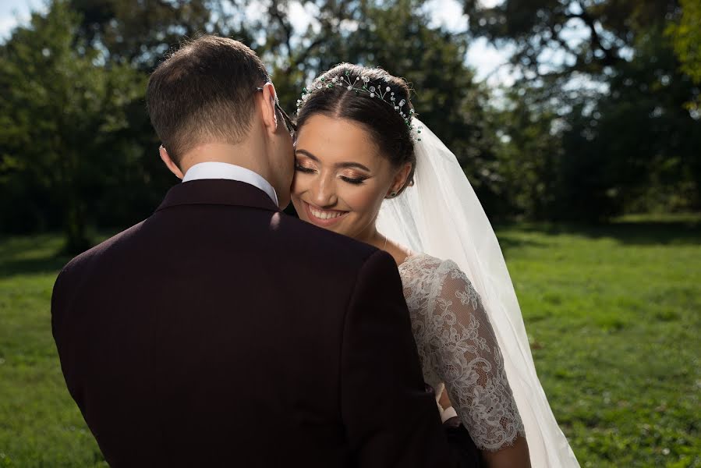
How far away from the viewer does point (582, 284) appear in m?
11.8

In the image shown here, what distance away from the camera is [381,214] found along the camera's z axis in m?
3.61

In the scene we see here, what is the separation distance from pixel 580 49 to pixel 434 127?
570 inches

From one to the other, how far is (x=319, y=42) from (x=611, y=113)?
11.9m

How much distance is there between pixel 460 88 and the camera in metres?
22.9

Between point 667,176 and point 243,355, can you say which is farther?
point 667,176

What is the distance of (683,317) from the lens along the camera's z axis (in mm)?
9094

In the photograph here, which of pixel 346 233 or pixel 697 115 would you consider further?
pixel 697 115

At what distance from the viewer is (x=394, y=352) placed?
1474 millimetres

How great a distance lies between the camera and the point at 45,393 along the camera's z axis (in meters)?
6.42

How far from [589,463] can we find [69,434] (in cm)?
439

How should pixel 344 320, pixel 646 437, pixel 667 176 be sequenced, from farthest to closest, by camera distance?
pixel 667 176
pixel 646 437
pixel 344 320

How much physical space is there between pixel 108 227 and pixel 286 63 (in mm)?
14526

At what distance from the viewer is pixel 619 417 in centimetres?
570

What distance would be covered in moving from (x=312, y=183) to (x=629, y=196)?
88.7 feet

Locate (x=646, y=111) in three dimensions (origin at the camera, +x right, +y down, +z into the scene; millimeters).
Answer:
(11316, -4660, 23188)

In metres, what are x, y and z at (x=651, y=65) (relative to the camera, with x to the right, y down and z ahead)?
(11.88, -6.63, 23.97)

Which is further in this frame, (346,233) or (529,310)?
(529,310)

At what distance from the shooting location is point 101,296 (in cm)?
155

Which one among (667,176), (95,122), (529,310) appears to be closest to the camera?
(529,310)

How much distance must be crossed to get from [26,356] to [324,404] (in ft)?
25.2

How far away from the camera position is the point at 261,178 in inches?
68.6

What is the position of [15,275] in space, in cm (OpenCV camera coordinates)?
(-843, 105, 1530)
